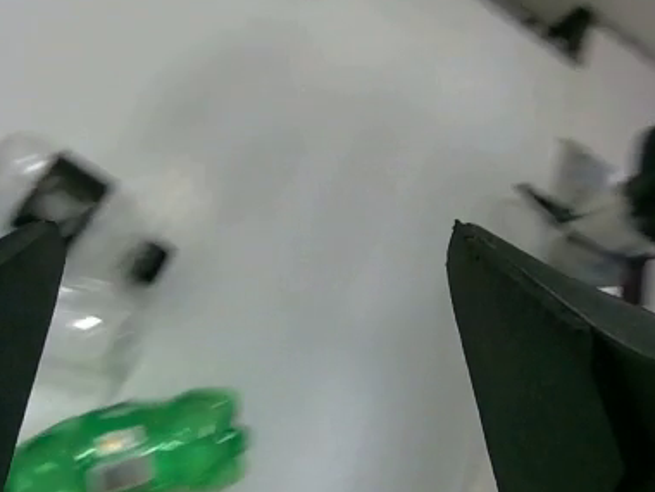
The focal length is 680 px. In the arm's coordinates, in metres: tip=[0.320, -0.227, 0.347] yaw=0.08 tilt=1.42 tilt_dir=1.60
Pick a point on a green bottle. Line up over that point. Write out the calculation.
Green bottle: at (124, 454)
Going straight down, the gripper lands at: (111, 432)
Gap right in the image ~ 0.009 m
Gap up in the image ~ -0.012 m
Image right, in the arm's axes = (cos(yaw), sin(yaw)) = (cos(0.08), sin(0.08)) = (0.997, 0.080)
Image up, in the arm's axes = (-sin(yaw), cos(yaw)) = (-0.080, 0.997)
Move = gap right * image right + gap up * image up = 0.009 * (0.997, 0.080) + (-0.012) * (-0.080, 0.997) = (0.010, -0.011) m
Target = tip + move = (0.320, -0.227) + (0.010, -0.011) = (0.330, -0.238) m
Length of the move = sqrt(0.010**2 + (-0.011)**2) = 0.015 m
Lined up to begin with (within 0.02 m)? 0.015 < 0.02, so yes
